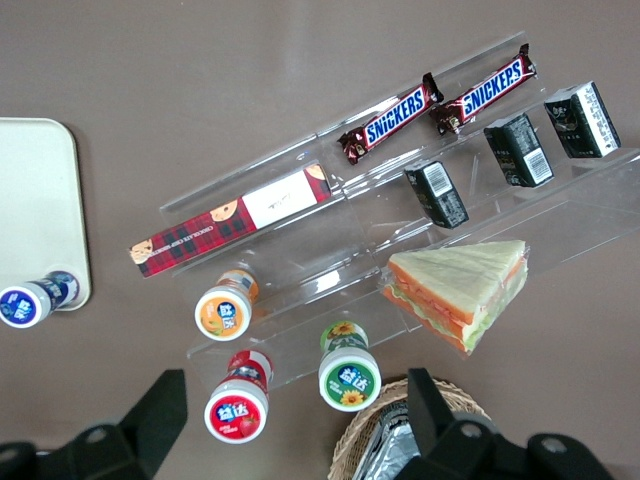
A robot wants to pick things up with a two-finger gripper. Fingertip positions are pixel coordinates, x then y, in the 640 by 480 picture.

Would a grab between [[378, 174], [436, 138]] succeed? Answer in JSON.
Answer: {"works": false, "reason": "slips"}

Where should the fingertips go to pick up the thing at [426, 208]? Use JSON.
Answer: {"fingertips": [[413, 204], [455, 180]]}

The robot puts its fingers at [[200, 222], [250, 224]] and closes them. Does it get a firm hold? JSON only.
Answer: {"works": false, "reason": "too_narrow"}

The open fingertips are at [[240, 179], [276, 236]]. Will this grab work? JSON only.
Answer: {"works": true}

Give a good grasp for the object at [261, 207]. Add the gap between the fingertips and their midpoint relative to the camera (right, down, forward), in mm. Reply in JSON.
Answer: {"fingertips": [[216, 200], [234, 246]], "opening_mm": 59, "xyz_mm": [-118, -20, 461]}

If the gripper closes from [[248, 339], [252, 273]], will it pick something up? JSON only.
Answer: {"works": true}

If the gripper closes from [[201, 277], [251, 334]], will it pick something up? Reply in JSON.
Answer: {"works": true}

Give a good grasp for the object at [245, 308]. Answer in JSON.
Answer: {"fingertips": [[198, 286], [259, 323]]}

